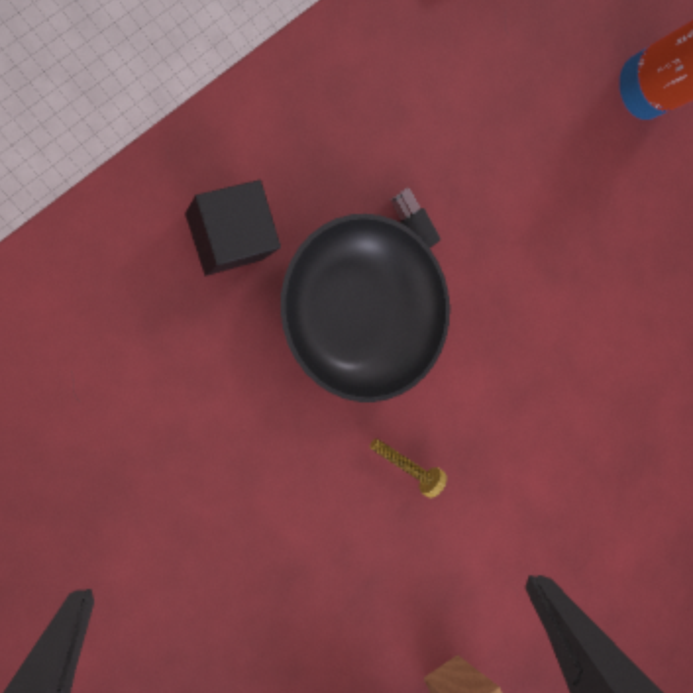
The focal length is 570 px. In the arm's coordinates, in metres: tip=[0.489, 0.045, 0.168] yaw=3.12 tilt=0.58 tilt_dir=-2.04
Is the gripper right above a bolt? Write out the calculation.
Bolt: at (411, 468)
Where the gripper would land: (175, 457)
Offset right in the image: about 0.144 m
Offset up in the image: about -0.015 m
Image right, in the arm's axes = (cos(yaw), sin(yaw)) = (cos(3.12), sin(3.12)) = (-1.000, 0.022)
Image up, in the arm's axes = (-sin(yaw), cos(yaw)) = (-0.022, -1.000)
Move = offset right * image right + offset up * image up = 0.144 * (-1.000, 0.022) + (-0.015) * (-0.022, -1.000) = (-0.144, 0.018) m
New position = tip + move = (0.489, 0.045) + (-0.144, 0.018) = (0.345, 0.063) m
Length of the move = sqrt((-0.144)^2 + 0.018^2) = 0.145 m
Lined up (within 0.02 m)? 0.145 >= 0.02, so no
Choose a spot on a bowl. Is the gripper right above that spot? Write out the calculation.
Bowl: at (366, 307)
Where the gripper would land: (175, 457)
Offset right in the image: about 0.118 m
Offset up in the image: about 0.086 m
Image right, in the arm's axes = (cos(yaw), sin(yaw)) = (cos(3.12), sin(3.12)) = (-1.000, 0.022)
Image up, in the arm's axes = (-sin(yaw), cos(yaw)) = (-0.022, -1.000)
Move = offset right * image right + offset up * image up = 0.118 * (-1.000, 0.022) + 0.086 * (-0.022, -1.000) = (-0.120, -0.083) m
New position = tip + move = (0.489, 0.045) + (-0.120, -0.083) = (0.369, -0.038) m
Length of the move = sqrt((-0.120)^2 + (-0.083)^2) = 0.146 m
Lined up (within 0.02 m)? 0.146 >= 0.02, so no
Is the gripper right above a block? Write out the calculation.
Block: at (232, 226)
Where the gripper would land: (175, 457)
Offset right in the image: about 0.027 m
Offset up in the image: about 0.122 m
Image right, in the arm's axes = (cos(yaw), sin(yaw)) = (cos(3.12), sin(3.12)) = (-1.000, 0.022)
Image up, in the arm's axes = (-sin(yaw), cos(yaw)) = (-0.022, -1.000)
Move = offset right * image right + offset up * image up = 0.027 * (-1.000, 0.022) + 0.122 * (-0.022, -1.000) = (-0.030, -0.121) m
New position = tip + move = (0.489, 0.045) + (-0.030, -0.121) = (0.459, -0.076) m
Length of the move = sqrt((-0.030)^2 + (-0.121)^2) = 0.125 m
Lined up (within 0.02 m)? 0.125 >= 0.02, so no
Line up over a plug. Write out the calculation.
Plug: at (415, 216)
Where the gripper would land: (175, 457)
Offset right in the image: about 0.147 m
Offset up in the image: about 0.139 m
Image right, in the arm's axes = (cos(yaw), sin(yaw)) = (cos(3.12), sin(3.12)) = (-1.000, 0.022)
Image up, in the arm's axes = (-sin(yaw), cos(yaw)) = (-0.022, -1.000)
Move = offset right * image right + offset up * image up = 0.147 * (-1.000, 0.022) + 0.139 * (-0.022, -1.000) = (-0.150, -0.136) m
New position = tip + move = (0.489, 0.045) + (-0.150, -0.136) = (0.339, -0.091) m
Length of the move = sqrt((-0.150)^2 + (-0.136)^2) = 0.202 m
Lined up before moving (within 0.02 m)? 0.202 >= 0.02, so no
